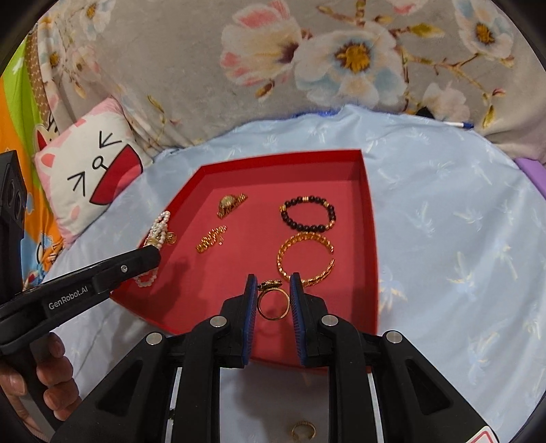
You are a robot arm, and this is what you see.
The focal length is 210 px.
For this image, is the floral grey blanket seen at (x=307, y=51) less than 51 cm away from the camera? Yes
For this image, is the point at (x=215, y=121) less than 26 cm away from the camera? No
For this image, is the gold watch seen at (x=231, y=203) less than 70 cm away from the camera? Yes
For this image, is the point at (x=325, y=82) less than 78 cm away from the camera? Yes
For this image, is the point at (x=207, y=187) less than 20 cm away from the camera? No
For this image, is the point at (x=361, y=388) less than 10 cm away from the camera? Yes
